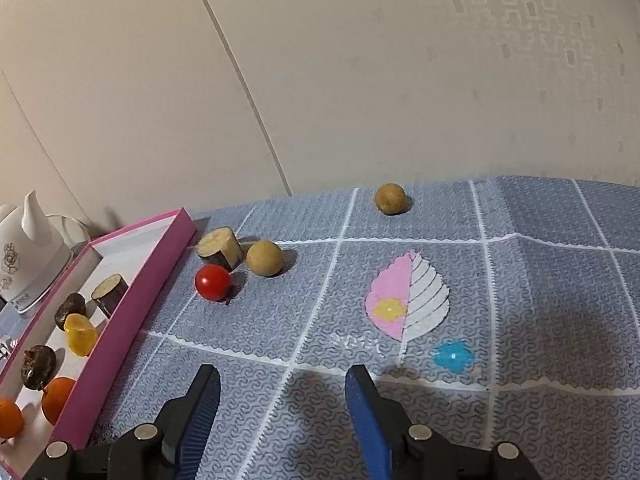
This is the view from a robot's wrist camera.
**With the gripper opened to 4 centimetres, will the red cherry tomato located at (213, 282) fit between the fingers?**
Yes.

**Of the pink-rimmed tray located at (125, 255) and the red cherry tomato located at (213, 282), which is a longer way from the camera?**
The pink-rimmed tray.

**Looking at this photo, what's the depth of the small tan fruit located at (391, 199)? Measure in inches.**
About 8.6 inches.

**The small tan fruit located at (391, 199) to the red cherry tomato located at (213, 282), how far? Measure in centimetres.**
About 14.4 centimetres.

